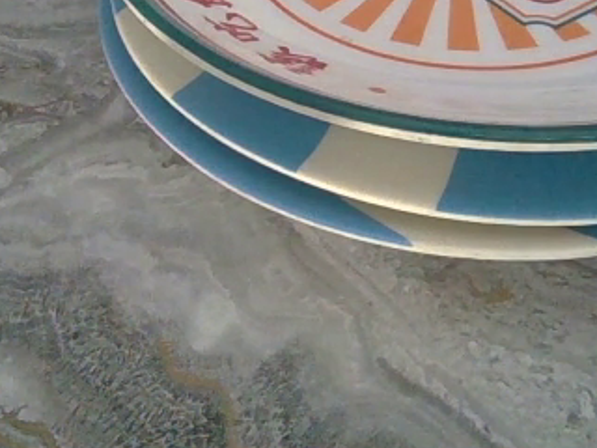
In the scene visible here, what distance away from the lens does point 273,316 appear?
17.6 centimetres

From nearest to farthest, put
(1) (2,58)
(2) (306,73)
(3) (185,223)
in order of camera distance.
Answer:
(2) (306,73)
(3) (185,223)
(1) (2,58)

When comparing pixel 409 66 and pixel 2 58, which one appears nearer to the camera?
pixel 409 66

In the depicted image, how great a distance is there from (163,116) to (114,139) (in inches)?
1.89

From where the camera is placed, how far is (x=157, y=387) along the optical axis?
0.167 meters

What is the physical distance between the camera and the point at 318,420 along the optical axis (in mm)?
162

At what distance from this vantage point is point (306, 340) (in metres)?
0.173

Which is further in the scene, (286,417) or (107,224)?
(107,224)

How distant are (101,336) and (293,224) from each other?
55 millimetres

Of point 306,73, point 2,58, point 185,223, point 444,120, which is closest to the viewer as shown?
point 444,120

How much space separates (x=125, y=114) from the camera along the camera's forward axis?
0.706 ft

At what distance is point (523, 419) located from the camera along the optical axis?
161 millimetres

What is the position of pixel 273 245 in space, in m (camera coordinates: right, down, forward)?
(-0.007, 0.005, 0.187)

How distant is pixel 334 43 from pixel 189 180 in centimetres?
5.5

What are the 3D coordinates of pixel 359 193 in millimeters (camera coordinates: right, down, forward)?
(12, -6, 147)

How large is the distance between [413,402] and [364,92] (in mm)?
67

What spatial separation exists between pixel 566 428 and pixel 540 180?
5.3 centimetres

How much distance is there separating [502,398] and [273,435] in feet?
0.163

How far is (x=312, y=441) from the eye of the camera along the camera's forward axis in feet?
0.524

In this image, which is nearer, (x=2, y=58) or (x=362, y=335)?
(x=362, y=335)

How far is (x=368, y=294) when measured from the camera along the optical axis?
0.587 feet

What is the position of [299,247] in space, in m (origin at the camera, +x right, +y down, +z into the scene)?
(0.000, 0.006, 0.187)

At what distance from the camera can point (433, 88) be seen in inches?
6.44
